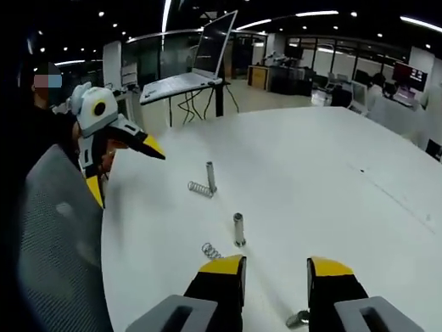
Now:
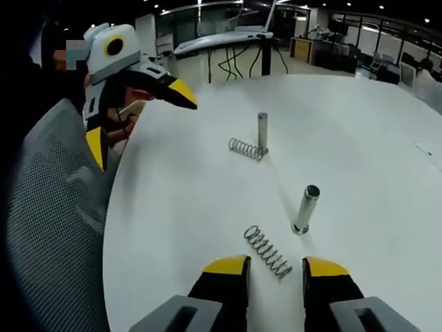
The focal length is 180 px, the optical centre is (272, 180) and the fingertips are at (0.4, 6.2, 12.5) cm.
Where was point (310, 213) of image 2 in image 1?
[241, 232]
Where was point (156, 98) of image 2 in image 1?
[131, 148]
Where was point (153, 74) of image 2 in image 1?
[130, 131]
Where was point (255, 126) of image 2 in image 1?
[205, 171]
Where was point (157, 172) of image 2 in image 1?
[138, 209]
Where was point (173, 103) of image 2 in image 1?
[146, 154]
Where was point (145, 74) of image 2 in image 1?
[123, 130]
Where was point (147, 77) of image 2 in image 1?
[125, 133]
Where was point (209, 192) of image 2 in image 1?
[177, 222]
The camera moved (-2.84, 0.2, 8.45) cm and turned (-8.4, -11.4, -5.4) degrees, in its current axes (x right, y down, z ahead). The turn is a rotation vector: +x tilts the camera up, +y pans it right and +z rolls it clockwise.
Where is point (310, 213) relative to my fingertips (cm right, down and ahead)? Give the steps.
Same point in image 1: (241, 232)
Lens distortion: small
With the camera's turn undone = (241, 232) rotated by (8.4, 11.4, 5.4) degrees = (274, 202)
Shift in x = 274 - 310 = -36 px
Pixels from centre = 274 - 272 = 2 px
Depth = (focal length * move right - pixels from centre * move ahead) / shift = (180 * (-2.84) - 2 * 8.45) / (-36) = (-511.2 - 16.9) / (-36) = -528.1 / (-36) = 14.7 cm
Right of the camera = (x - centre x) * depth / focal length = (310 - 272) * 14.7 / 180 = 3.1 cm
Down from the camera = (y - centre y) * depth / focal length = (213 - 180) * 14.7 / 180 = 2.7 cm
From the fingertips = (right, down, depth) - fingertips = (3.1, 2.7, 14.7) - (0.4, 6.2, 12.5) = (2.7, -3.5, 2.2) cm
Is that point where the fingertips would close? no
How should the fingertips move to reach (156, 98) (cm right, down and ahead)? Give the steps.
Same point in image 1: (131, 148)
Lens distortion: too large to triangulate
Depth by eye ~ 17.7 cm
Right of the camera ~ -14.9 cm
Down from the camera ~ -10.5 cm
From the fingertips = (right, down, depth) - fingertips = (-14.9, -10.5, 17.7) - (0.4, 6.2, 12.5) = (-15.3, -16.7, 5.2) cm
Is that point where the fingertips would close? no
